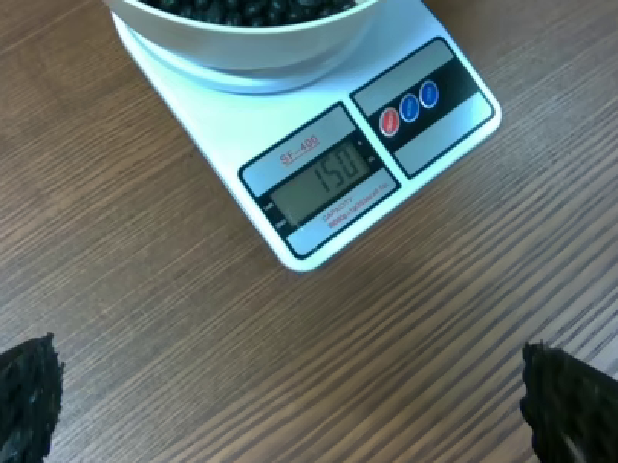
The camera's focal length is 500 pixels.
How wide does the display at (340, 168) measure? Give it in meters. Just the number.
0.020

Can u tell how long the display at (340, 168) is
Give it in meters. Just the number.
0.050

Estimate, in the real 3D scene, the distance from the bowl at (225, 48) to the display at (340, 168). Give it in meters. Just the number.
0.096

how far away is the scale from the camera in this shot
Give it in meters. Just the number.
0.256

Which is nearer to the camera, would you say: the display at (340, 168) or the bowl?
bowl

